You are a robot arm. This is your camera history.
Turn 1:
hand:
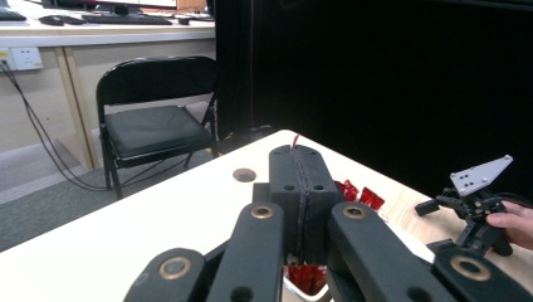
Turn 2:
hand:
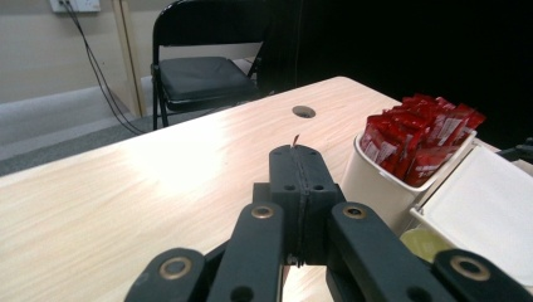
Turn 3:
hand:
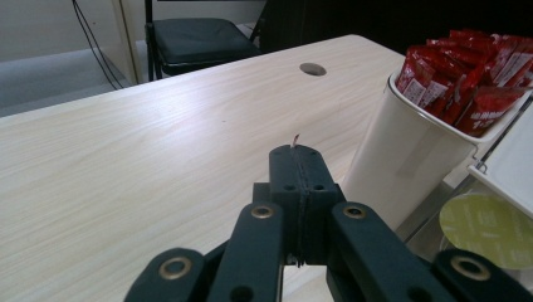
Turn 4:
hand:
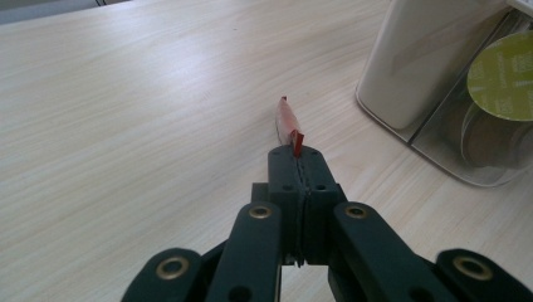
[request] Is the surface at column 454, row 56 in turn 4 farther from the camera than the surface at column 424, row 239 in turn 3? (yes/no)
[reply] No
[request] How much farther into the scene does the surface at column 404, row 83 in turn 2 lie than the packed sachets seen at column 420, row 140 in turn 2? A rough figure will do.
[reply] About 954 mm
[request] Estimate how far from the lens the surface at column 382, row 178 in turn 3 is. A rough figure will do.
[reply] About 210 mm
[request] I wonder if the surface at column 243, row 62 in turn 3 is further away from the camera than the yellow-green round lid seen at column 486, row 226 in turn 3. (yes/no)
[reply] Yes
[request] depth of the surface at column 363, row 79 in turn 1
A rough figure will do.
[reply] About 1184 mm
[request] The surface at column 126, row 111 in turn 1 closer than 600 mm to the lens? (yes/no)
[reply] No
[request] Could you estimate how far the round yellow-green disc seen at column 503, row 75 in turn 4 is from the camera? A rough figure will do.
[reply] About 161 mm
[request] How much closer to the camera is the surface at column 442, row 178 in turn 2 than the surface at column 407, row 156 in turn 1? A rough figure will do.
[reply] 892 mm
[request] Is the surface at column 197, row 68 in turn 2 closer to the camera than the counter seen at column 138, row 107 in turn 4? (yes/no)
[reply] No
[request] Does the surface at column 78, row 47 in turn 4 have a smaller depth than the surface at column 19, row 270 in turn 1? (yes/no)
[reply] Yes
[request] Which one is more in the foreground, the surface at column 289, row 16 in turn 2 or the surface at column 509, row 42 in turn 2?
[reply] The surface at column 509, row 42 in turn 2
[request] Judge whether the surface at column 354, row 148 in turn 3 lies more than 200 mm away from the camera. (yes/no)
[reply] Yes
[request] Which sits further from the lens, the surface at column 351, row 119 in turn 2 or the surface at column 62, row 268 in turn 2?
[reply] The surface at column 351, row 119 in turn 2
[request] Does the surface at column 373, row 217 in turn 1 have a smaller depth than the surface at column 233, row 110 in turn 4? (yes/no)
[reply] Yes
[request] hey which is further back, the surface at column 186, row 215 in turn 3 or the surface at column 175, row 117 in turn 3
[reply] The surface at column 175, row 117 in turn 3
